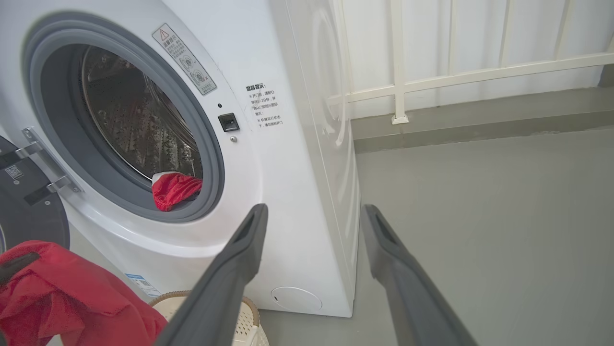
<question>Can you tell how far the white railing located at (431, 81) is from the camera? Roughly is fine.</question>
<answer>928 mm.</answer>
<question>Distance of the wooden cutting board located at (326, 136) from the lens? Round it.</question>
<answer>Not in the image.</answer>
